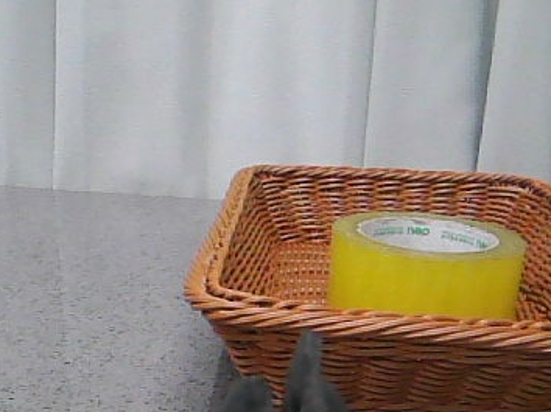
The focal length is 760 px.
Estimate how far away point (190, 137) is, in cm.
78.2
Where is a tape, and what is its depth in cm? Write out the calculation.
Location: (405, 263)
Edge pixels: (330, 257), (522, 271)
Apparent size = √((522 - 330)² + (271 - 257)²) = 193 px
Real size ≈ 10.6 cm
Depth = focal length × real size / apparent size = 760 × 10.6 / 193 = 41.7 cm
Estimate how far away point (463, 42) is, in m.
0.746
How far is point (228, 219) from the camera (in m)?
0.440
